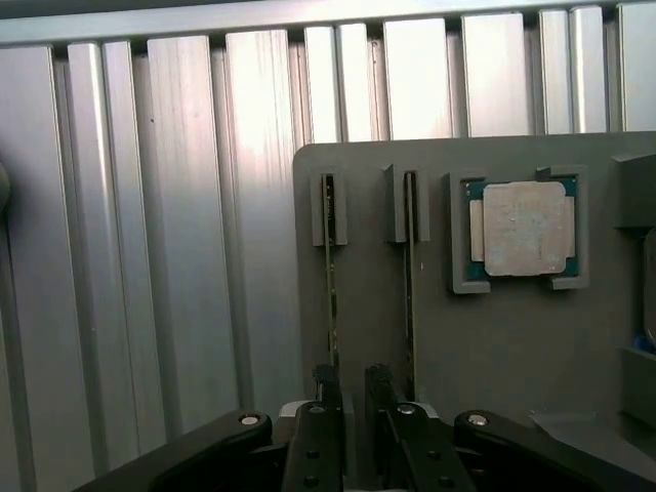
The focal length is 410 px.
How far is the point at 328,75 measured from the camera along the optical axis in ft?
0.675

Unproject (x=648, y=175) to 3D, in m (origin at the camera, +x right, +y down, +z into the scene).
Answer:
(0.145, -0.034, 0.180)

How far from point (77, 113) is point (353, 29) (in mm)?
148

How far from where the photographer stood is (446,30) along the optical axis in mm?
207

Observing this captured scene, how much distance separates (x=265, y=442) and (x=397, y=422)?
0.032 m

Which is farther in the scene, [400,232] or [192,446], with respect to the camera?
[400,232]

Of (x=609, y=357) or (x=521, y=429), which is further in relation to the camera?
(x=609, y=357)

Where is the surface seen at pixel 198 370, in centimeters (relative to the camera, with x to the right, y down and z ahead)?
(-6.7, 6.3, 21.1)

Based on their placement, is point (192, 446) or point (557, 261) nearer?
point (192, 446)

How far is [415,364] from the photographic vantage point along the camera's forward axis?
0.598 feet

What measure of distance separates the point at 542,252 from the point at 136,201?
0.201 metres

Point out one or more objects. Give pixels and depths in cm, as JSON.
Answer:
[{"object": "square silver processor", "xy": [524, 229], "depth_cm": 18.4}, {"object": "grey holder", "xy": [493, 350], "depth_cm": 20.1}]

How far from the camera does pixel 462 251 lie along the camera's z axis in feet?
0.617

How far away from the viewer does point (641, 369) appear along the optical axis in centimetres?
18.9

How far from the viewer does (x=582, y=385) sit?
202mm

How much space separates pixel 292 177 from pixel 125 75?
4.01 inches

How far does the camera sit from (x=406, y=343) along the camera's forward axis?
0.199 metres

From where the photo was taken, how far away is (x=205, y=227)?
0.208 meters
